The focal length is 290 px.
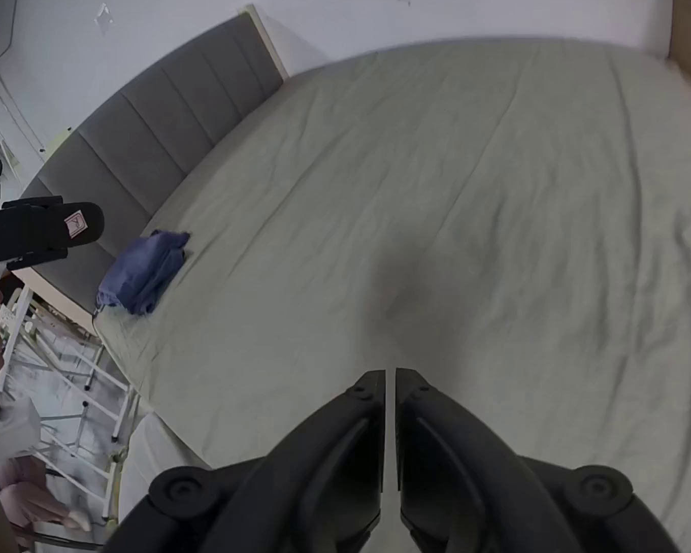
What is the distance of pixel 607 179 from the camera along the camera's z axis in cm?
23.9

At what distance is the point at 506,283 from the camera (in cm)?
24.2

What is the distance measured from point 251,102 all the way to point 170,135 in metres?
0.360

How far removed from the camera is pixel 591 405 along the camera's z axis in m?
0.157

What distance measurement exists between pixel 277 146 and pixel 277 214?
0.252m

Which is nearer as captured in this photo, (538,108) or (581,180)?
(581,180)

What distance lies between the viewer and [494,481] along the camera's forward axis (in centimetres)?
4.7

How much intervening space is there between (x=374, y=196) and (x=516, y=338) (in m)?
0.252

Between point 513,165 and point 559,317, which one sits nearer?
point 559,317

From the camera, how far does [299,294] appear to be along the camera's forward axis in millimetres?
335

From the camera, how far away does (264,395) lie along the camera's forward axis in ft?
0.929

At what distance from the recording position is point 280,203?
453mm

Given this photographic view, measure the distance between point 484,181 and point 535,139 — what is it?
0.123 m

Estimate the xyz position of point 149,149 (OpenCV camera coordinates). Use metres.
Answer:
(-0.578, -0.343, 0.661)

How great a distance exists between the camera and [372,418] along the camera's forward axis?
0.083m

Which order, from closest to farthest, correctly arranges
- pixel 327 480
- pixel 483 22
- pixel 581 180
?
pixel 327 480 < pixel 581 180 < pixel 483 22

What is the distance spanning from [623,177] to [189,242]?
0.716m

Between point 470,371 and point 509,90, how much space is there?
0.515 metres

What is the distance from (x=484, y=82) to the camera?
0.449 meters

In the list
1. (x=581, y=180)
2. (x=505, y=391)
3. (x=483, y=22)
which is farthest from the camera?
(x=483, y=22)

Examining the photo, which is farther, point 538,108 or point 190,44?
point 190,44

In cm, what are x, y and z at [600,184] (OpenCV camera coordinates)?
(30.5, -10.7, 24.1)

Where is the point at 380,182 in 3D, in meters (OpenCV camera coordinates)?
(0.046, -0.132, 0.386)
